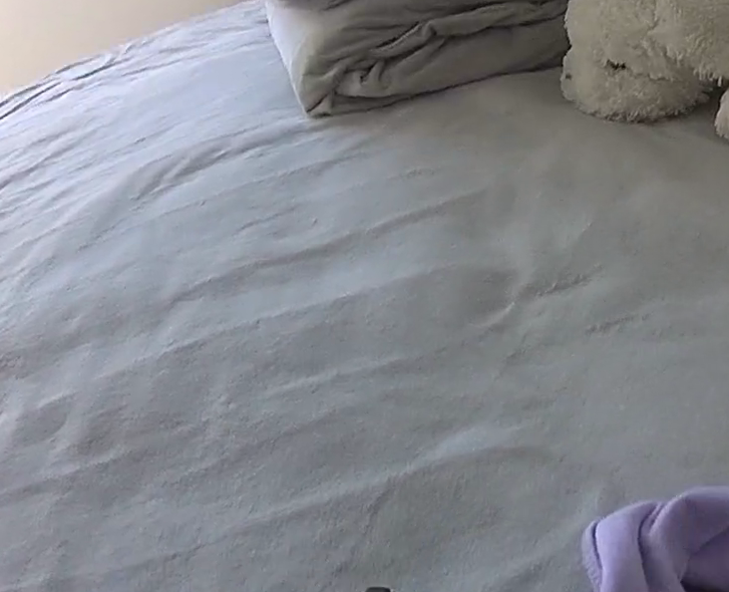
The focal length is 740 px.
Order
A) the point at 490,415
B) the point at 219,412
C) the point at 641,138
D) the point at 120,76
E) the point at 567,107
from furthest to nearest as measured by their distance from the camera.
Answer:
the point at 120,76, the point at 567,107, the point at 641,138, the point at 219,412, the point at 490,415

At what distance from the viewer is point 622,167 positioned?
403 mm

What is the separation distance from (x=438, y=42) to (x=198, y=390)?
38.9cm

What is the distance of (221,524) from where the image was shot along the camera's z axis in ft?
0.857

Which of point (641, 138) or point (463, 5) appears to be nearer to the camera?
point (641, 138)

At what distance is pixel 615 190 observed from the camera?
0.384 meters

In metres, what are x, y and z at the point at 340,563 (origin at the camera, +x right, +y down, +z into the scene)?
(-0.010, 0.086, 0.232)

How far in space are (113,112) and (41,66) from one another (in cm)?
169.9

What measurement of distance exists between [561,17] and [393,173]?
0.843ft

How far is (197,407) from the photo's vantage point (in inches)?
12.68

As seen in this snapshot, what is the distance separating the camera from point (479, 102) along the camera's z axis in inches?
21.53

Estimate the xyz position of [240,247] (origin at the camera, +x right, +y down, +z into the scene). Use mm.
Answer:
(-73, -30, 436)

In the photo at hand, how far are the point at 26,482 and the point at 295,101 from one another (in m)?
0.458

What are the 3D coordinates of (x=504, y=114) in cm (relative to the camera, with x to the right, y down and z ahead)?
(9.4, -13.1, 51.1)

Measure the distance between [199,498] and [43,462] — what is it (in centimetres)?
9.8

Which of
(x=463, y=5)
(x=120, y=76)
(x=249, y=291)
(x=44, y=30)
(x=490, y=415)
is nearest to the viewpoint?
(x=490, y=415)

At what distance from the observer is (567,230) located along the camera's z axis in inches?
14.33

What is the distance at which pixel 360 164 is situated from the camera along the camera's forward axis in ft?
1.621

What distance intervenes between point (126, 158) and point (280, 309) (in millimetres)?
378

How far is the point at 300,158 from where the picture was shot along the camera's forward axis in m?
0.530

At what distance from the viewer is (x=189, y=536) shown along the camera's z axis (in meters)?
0.260
